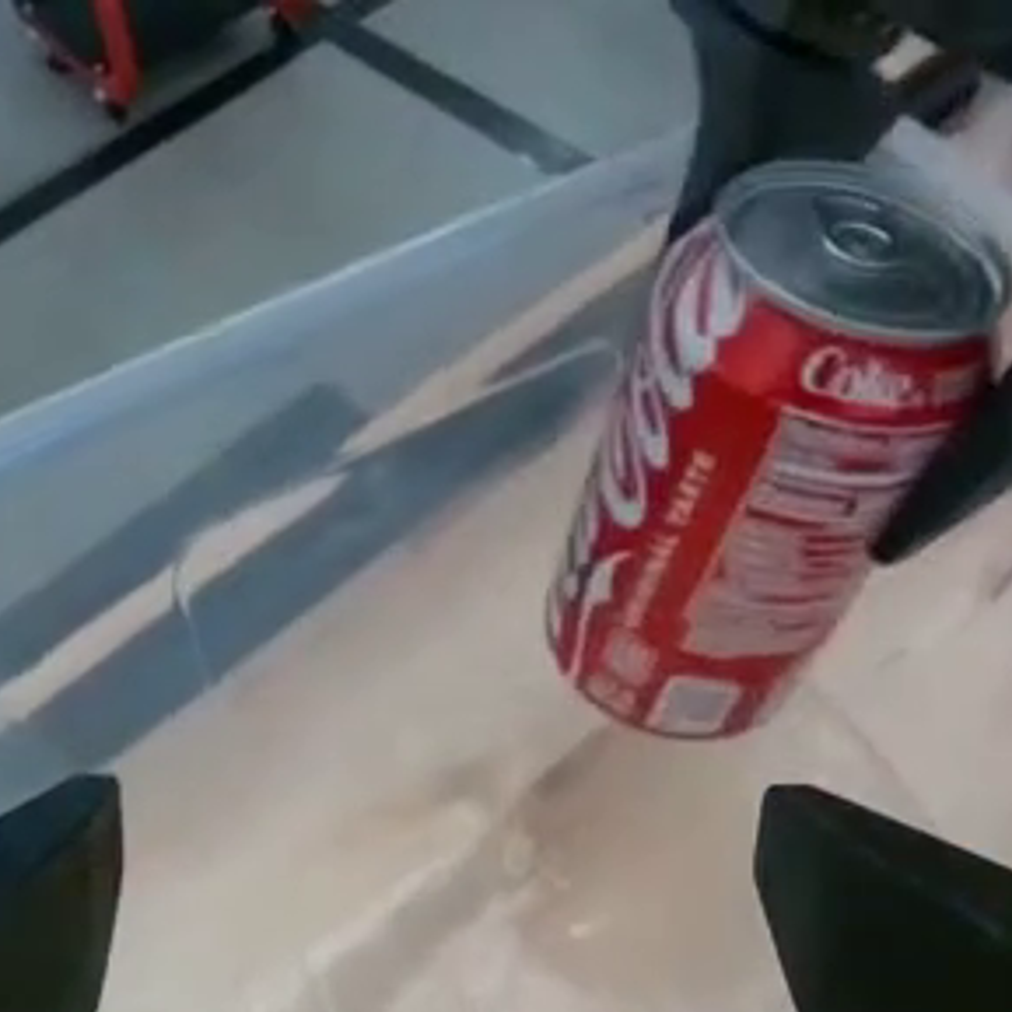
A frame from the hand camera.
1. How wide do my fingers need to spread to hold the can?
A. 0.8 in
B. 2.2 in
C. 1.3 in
B
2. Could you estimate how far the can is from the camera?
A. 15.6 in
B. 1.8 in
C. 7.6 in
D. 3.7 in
C
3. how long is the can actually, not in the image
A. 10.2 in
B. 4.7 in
B
